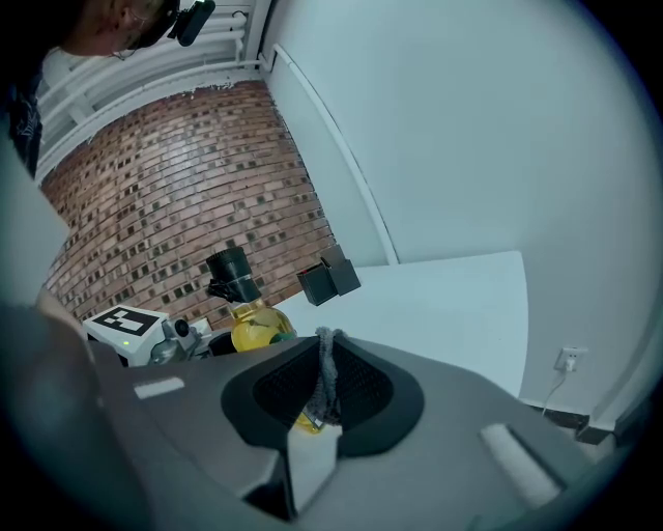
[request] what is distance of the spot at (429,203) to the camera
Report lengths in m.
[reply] Estimated at 0.406m.
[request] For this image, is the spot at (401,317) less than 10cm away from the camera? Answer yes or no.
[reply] no
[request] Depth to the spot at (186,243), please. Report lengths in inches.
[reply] About 23.4in.
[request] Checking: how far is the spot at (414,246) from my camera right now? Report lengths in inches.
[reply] Approximately 20.1in.
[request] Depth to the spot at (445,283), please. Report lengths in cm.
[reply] 29.3cm from the camera.
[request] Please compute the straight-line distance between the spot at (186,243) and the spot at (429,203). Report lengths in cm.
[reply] It comes to 100.6cm.
